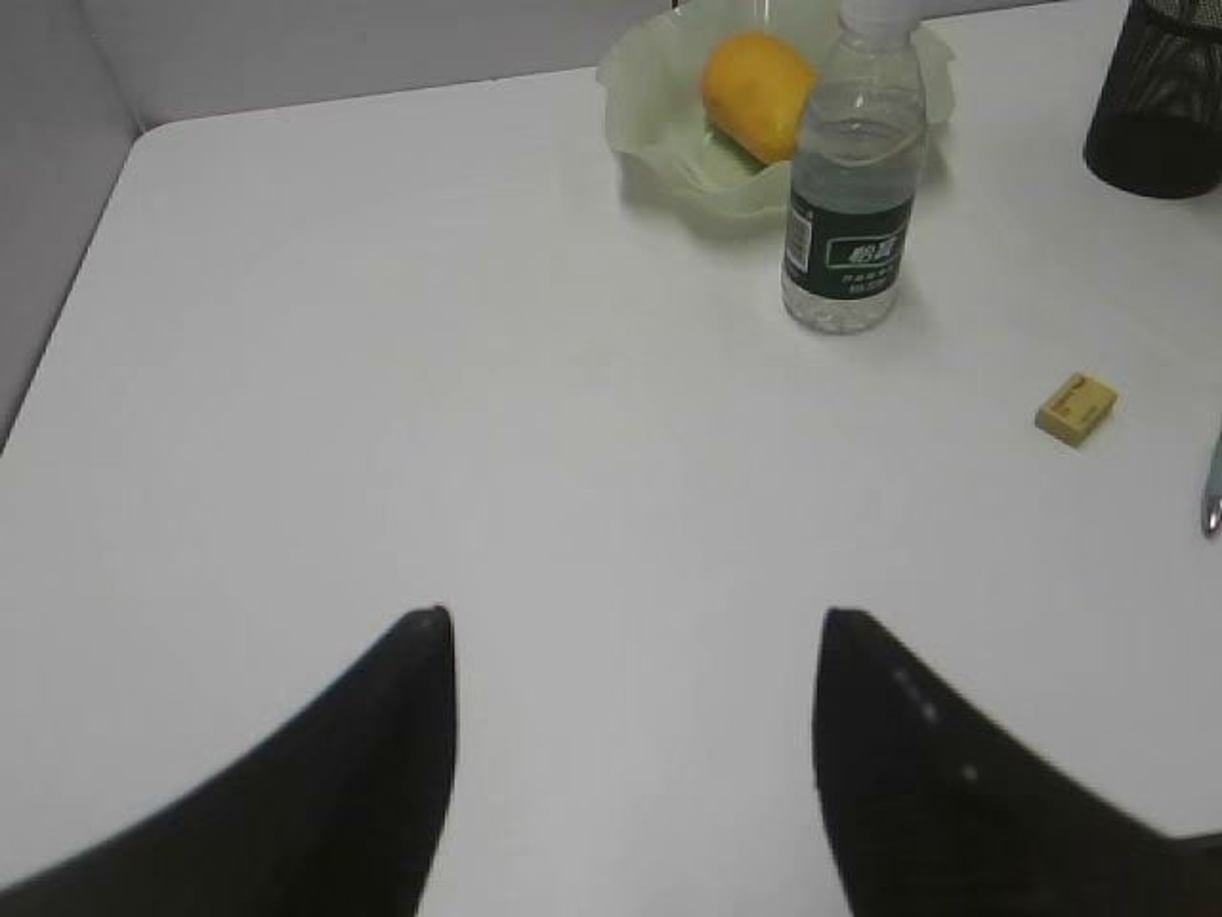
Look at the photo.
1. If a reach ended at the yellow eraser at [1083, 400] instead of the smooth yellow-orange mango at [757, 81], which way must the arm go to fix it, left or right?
left
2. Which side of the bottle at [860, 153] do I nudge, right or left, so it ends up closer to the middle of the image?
right
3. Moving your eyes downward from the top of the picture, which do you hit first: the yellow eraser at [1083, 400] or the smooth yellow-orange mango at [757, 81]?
the smooth yellow-orange mango
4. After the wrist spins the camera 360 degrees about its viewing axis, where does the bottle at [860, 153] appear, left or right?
right
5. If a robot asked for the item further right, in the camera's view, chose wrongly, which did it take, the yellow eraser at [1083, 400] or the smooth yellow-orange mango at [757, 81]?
the smooth yellow-orange mango
